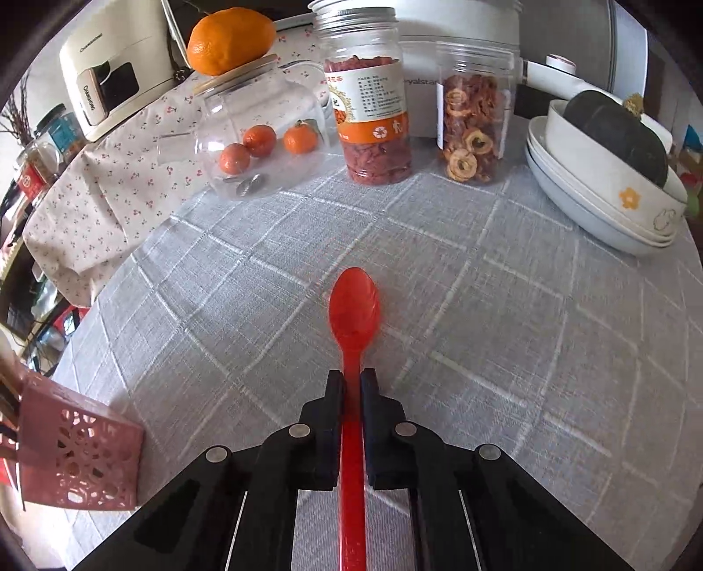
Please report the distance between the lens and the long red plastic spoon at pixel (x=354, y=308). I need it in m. 0.139
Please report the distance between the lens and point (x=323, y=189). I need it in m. 0.216
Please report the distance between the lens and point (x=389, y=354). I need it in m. 0.134
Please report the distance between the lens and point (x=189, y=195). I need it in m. 0.404
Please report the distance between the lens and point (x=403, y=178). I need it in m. 0.204
